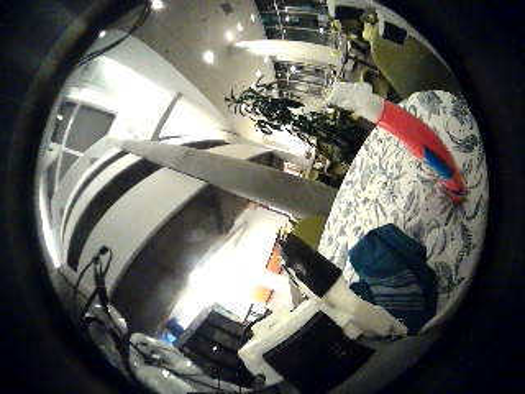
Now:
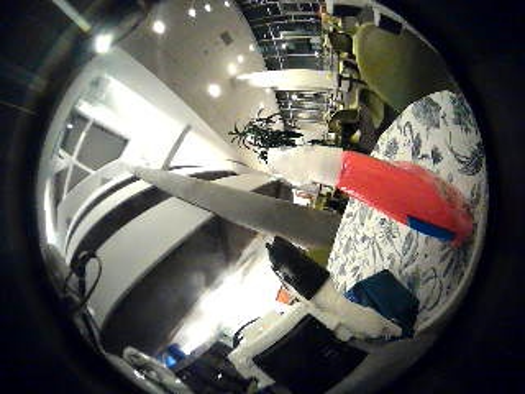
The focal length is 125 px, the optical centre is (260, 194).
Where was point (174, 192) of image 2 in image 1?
[165, 163]
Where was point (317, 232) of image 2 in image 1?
[313, 203]
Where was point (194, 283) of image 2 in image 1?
[188, 254]
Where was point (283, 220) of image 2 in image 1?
[279, 190]
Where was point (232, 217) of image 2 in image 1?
[227, 186]
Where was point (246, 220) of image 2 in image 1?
[242, 190]
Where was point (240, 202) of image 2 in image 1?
[234, 171]
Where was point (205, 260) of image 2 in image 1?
[199, 230]
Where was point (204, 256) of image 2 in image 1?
[198, 226]
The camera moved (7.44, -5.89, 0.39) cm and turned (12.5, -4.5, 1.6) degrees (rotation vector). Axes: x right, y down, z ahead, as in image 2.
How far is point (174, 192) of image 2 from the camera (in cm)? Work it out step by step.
Same point in image 1: (165, 163)
Lens distortion: too large to triangulate
Estimated depth ≈ 266.7 cm
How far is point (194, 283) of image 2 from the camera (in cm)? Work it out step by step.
Same point in image 1: (188, 254)
Lens distortion: too large to triangulate
Estimated depth ≈ 189.7 cm
